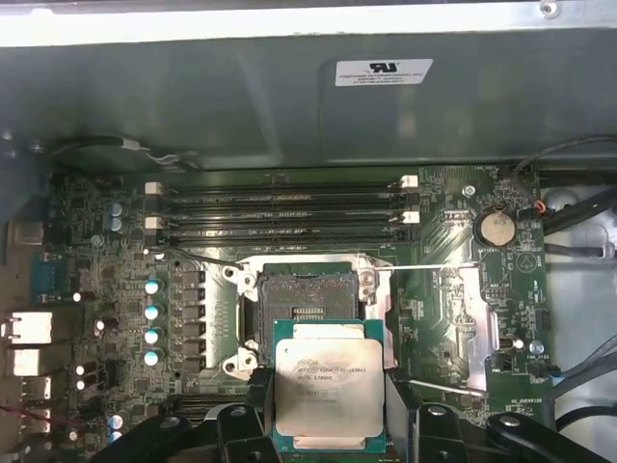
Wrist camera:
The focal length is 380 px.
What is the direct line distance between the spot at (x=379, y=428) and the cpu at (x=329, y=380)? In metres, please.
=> 0.03
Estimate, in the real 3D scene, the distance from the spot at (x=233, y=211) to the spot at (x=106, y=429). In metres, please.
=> 0.15
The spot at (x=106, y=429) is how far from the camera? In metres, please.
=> 0.22
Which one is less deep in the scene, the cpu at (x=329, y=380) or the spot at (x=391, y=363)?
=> cpu at (x=329, y=380)
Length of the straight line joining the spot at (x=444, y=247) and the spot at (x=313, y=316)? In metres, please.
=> 0.09
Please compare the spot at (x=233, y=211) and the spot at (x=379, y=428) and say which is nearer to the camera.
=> spot at (x=379, y=428)
